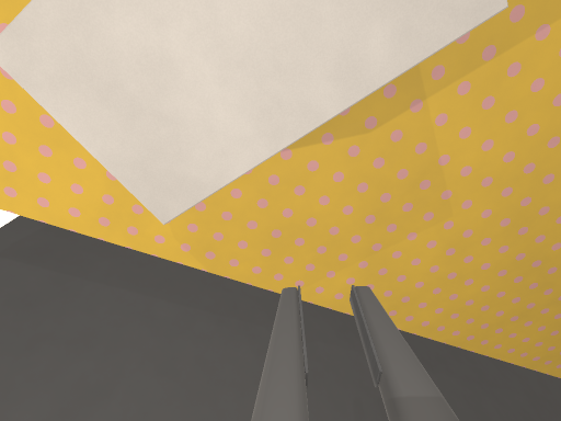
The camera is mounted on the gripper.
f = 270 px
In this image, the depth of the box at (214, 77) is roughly 12.9 centimetres.
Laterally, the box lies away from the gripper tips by 5.0 centimetres left.
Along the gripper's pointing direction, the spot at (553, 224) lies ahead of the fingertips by 17.1 centimetres.
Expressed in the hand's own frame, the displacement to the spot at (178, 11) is 6.2 centimetres left, 10.2 centimetres up and 6.2 centimetres forward.
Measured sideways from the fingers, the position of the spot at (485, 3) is 7.2 centimetres right.
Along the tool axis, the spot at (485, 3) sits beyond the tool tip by 6.6 centimetres.
